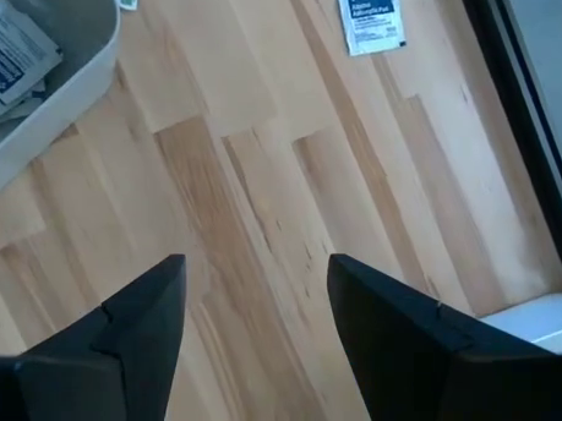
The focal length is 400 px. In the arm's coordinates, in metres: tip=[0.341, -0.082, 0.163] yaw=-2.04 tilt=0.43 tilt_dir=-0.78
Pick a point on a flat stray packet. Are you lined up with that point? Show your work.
Flat stray packet: pixel (372, 20)
Spot straight below the gripper: (206, 238)
Offset right in the picture ~ 0.127 m
Offset up in the picture ~ 0.169 m
Picture right, in the arm's axes = (cos(yaw), sin(yaw)) = (cos(-2.04), sin(-2.04)) = (-0.452, -0.892)
Picture up, in the arm's axes = (-sin(yaw), cos(yaw)) = (0.892, -0.452)
Move = offset right * picture right + offset up * picture up = 0.127 * (-0.452, -0.892) + 0.169 * (0.892, -0.452) = (0.093, -0.190) m
New position = tip + move = (0.341, -0.082) + (0.093, -0.190) = (0.434, -0.272) m
Distance to move = sqrt(0.093**2 + (-0.190)**2) = 0.212 m
Lined up (within 0.02 m)? 0.212 >= 0.02, so no
